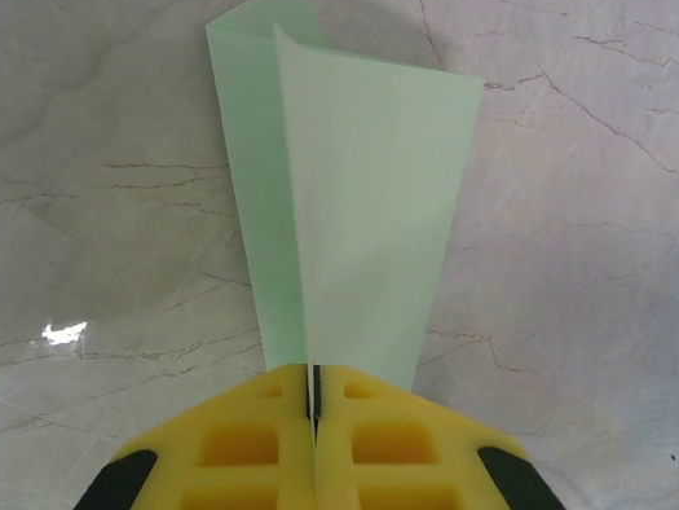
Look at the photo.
Measured along the approach axis, the fingertips are short of the mint-green paper at (357, 225) by 46 mm.
In this image, the mint-green paper at (357, 225) sits on the gripper's right.
In the eye-in-hand camera, the up/down gap between the gripper's aim and the mint-green paper at (357, 225) is 9 mm up.
